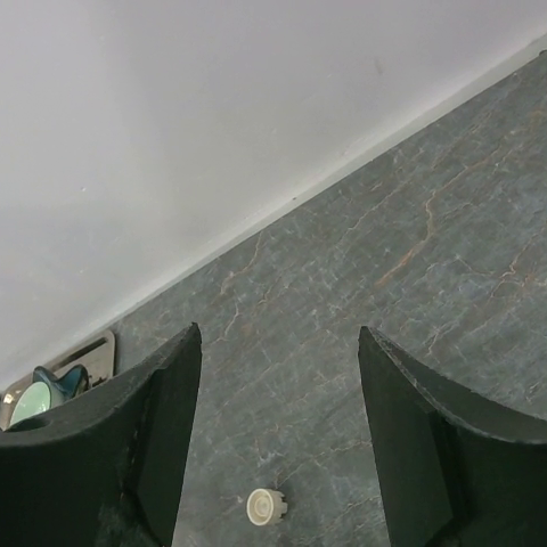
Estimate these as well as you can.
the white cap physical width - 4.0 centimetres
depth reading for the white cap - 43.4 centimetres
